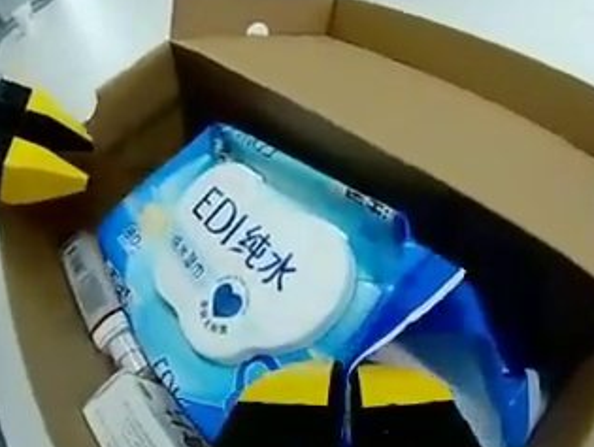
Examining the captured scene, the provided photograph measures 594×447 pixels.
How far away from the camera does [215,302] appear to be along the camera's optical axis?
6.31 inches

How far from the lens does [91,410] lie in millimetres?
128

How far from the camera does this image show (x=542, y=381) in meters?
0.11

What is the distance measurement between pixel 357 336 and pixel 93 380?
126mm

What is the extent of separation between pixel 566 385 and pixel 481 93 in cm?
20.4

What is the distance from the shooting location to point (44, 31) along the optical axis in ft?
2.63

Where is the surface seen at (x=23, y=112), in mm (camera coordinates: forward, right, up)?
(172, -150, 55)

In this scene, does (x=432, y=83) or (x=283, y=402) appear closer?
(x=283, y=402)

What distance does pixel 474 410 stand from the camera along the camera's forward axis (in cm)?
11.1

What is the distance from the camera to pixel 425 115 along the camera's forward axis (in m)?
0.18

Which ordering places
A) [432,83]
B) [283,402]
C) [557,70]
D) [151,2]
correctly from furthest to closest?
1. [151,2]
2. [432,83]
3. [557,70]
4. [283,402]

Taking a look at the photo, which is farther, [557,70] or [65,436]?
[557,70]

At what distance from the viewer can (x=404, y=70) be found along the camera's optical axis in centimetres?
25.9

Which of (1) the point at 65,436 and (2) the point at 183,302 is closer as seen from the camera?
(1) the point at 65,436

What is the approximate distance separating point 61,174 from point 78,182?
11 mm

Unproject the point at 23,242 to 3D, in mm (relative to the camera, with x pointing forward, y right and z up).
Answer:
(191, -160, -15)

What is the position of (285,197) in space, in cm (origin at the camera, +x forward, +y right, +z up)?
(17.4, -0.5, 1.2)

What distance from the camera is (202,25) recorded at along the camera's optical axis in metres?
0.25

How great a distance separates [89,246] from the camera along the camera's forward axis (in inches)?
9.11

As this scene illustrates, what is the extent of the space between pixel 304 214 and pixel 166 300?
7.6 cm

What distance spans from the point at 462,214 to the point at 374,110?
73 millimetres

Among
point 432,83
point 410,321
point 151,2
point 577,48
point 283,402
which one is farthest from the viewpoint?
point 151,2

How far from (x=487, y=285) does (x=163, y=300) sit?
13.9cm
